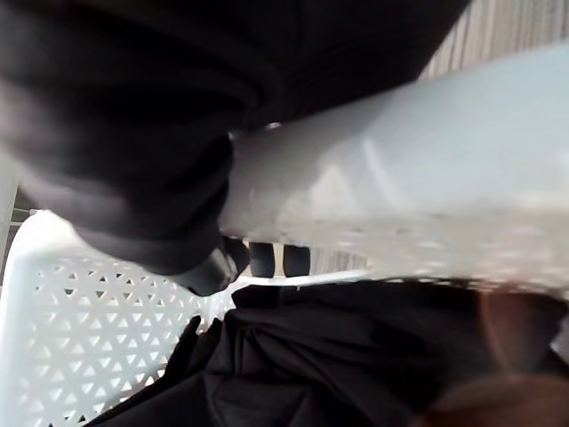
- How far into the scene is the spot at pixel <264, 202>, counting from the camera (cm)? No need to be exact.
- It's about 8cm away.
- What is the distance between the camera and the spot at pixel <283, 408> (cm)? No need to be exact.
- Around 16cm.
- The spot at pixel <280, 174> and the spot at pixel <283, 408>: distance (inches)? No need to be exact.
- The distance is about 6in.
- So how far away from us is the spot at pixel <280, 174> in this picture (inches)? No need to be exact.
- 3in from the camera.
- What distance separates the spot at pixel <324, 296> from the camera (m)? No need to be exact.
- Looks like 0.18m.
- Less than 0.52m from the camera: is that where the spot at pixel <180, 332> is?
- yep
